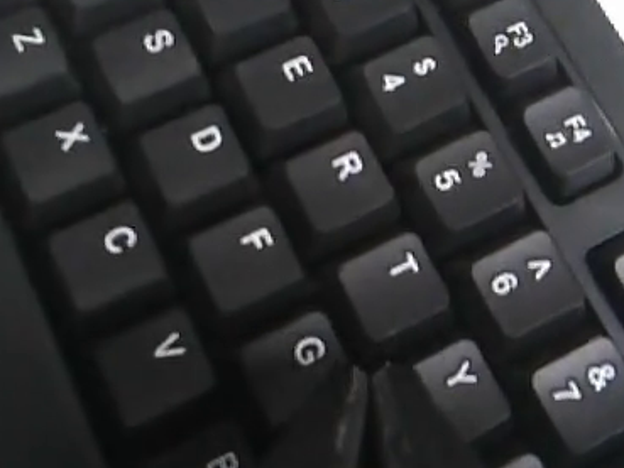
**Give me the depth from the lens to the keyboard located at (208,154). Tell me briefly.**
13.4 cm.

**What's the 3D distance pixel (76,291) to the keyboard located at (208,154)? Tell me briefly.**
~2.9 cm

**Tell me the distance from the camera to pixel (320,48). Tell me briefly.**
Somewhere near 14.1 cm.

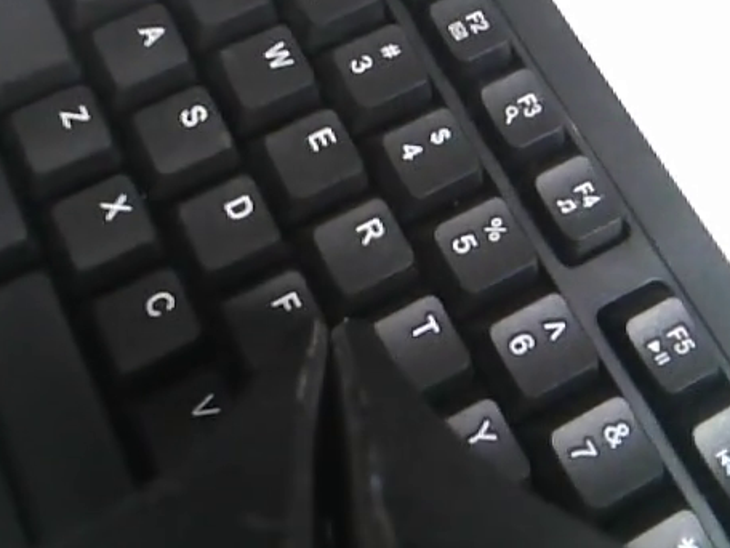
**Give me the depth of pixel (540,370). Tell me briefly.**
13.3 cm.

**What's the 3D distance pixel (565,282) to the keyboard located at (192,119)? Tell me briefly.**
~7.1 cm

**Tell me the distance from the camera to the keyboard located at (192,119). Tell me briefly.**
Somewhere near 13.7 cm.

